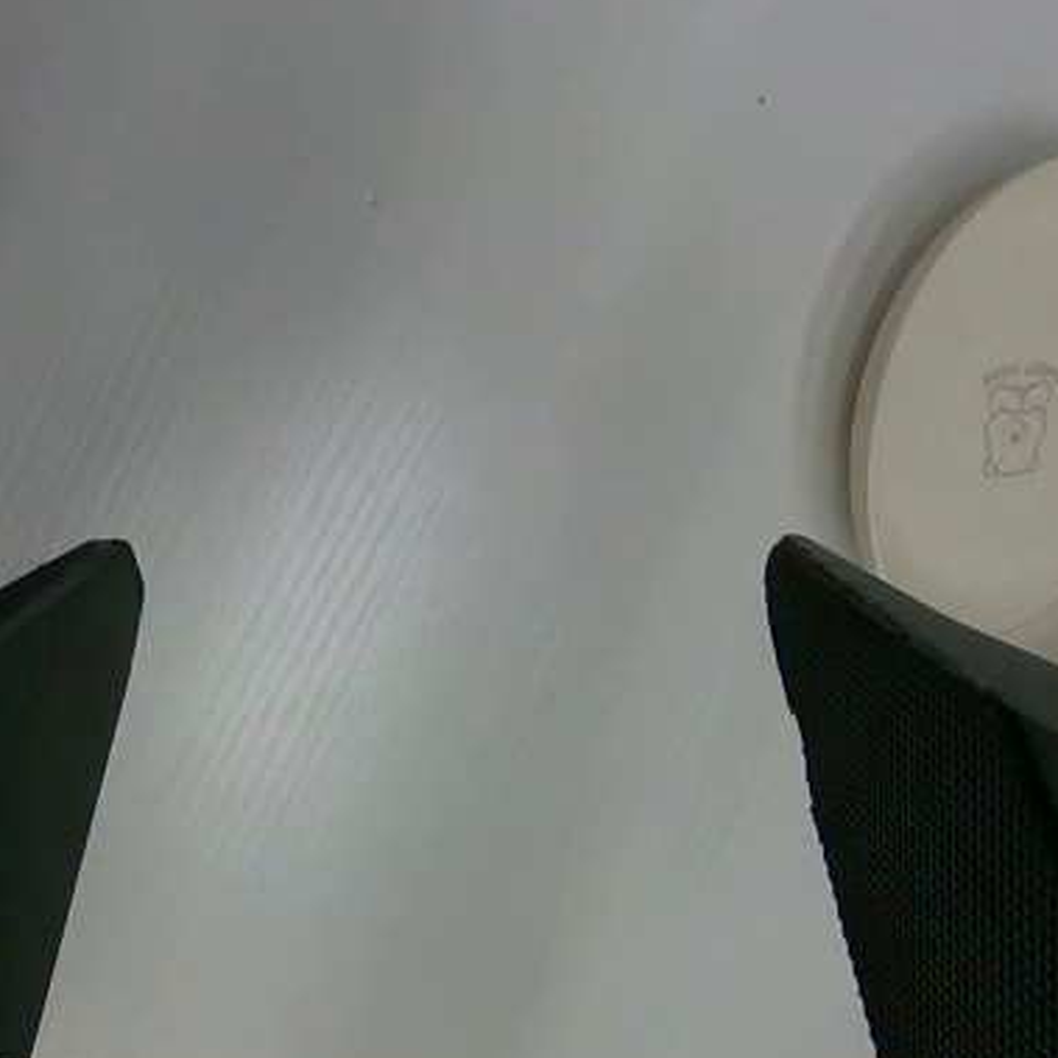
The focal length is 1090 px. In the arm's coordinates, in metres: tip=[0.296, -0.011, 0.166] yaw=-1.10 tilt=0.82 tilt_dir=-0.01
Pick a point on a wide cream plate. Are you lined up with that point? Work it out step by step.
Wide cream plate: pixel (1056, 361)
Spot straight below the gripper: (197, 417)
Error right in the picture ~ 0.323 m
Error up in the picture ~ -0.002 m
Picture right, in the arm's axes = (cos(yaw), sin(yaw)) = (cos(-1.10), sin(-1.10)) = (0.454, -0.891)
Picture up, in the arm's axes = (-sin(yaw), cos(yaw)) = (0.891, 0.454)
Move = error right * picture right + error up * picture up = 0.323 * (0.454, -0.891) + (-0.002) * (0.891, 0.454) = (0.145, -0.289) m
Target = tip + move = (0.296, -0.011) + (0.145, -0.289) = (0.441, -0.300) m
Length of the move = sqrt(0.145**2 + (-0.289)**2) = 0.323 m
Lined up (within 0.02 m)? 0.323 >= 0.02, so no
